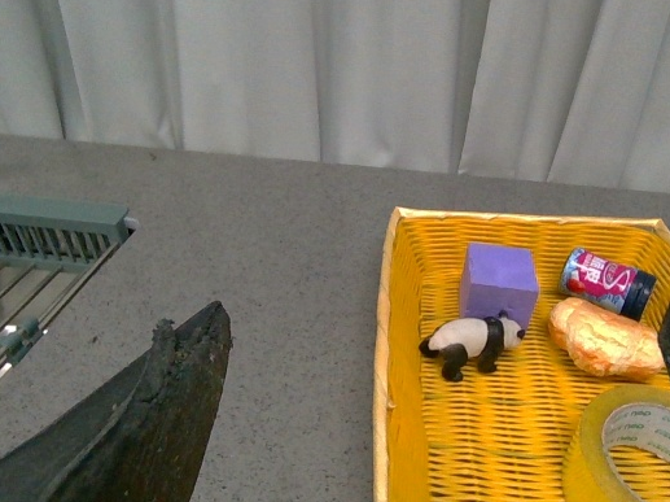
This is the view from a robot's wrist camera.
Q: To reach the tape @ (x=639, y=417), which way would the basket @ (x=477, y=444) need to slide across the image, right or left?
A: right
Q: If the gripper moves 30 cm forward, will its fingertips undershoot the basket @ (x=477, y=444)? (yes/no)
A: no
